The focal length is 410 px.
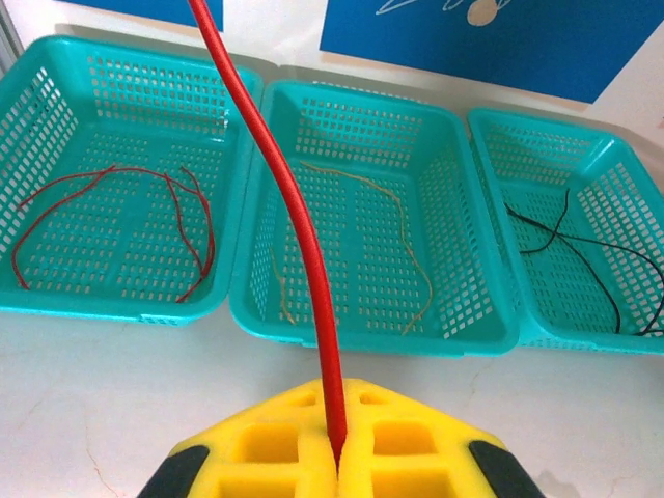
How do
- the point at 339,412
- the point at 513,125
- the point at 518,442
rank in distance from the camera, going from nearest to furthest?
the point at 339,412 < the point at 518,442 < the point at 513,125

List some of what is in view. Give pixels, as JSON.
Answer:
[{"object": "yellowish wire", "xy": [415, 260]}, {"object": "red cable", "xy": [303, 244]}]

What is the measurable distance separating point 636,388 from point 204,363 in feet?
1.642

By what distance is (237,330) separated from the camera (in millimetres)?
429

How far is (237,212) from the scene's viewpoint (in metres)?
0.384

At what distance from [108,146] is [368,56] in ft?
1.191

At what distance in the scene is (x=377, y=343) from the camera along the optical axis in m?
0.336

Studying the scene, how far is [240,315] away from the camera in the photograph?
32.4cm

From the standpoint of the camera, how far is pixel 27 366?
1.212ft

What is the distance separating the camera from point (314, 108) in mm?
538

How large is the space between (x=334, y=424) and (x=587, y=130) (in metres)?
0.677

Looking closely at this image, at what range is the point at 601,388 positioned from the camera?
47.5 cm

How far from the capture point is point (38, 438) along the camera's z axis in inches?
13.40

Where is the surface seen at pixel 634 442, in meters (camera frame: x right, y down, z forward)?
(0.332, 0.214, 0.445)

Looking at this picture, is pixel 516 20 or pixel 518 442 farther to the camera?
pixel 516 20

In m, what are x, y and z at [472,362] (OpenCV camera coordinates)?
(0.159, 0.130, 0.462)

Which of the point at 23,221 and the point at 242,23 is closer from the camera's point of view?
the point at 23,221

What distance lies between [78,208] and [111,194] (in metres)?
0.039
